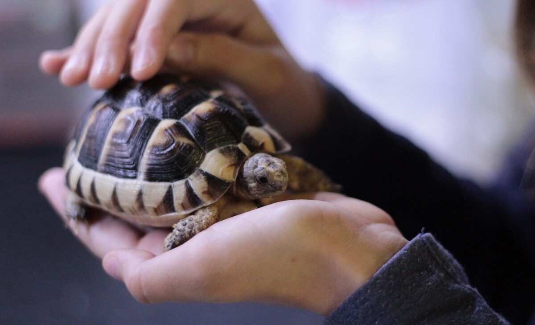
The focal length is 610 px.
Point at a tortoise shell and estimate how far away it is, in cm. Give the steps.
Pixel: (163, 148)
Endpoints: (65, 169), (269, 126)
Size in pixels = sqrt((269 - 65)**2 + (169 - 126)**2) = 208 px
Real size ~ 10.0 cm
Depth = focal length * real size / size in pixels = 610 * 10.0 / 208 = 29.3 cm
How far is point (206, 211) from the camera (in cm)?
27.4
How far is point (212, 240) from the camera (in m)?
0.237
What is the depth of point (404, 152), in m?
0.388
